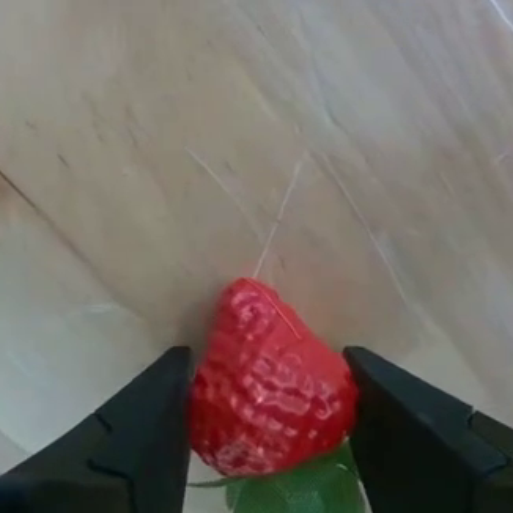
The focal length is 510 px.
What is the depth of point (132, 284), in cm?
10.4
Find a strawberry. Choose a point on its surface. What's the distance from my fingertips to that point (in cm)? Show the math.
Where the fingertips would meet: pixel (279, 368), depth ≈ 10.9 cm
Strawberry: pixel (273, 387), depth ≈ 8.7 cm
Ahead = object depth - fingertip depth = 8.7 - 10.9 = -2.2 cm
Right of the fingertips ≈ -0.3 cm
Down from the fingertips ≈ 0.0 cm
Straight-line distance = sqrt(ahead^2 + right^2 + down^2) = sqrt((-2.2)^2 + (-0.3)^2 + 0.0^2) = 2.2 cm
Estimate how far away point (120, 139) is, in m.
0.093
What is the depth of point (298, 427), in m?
0.087
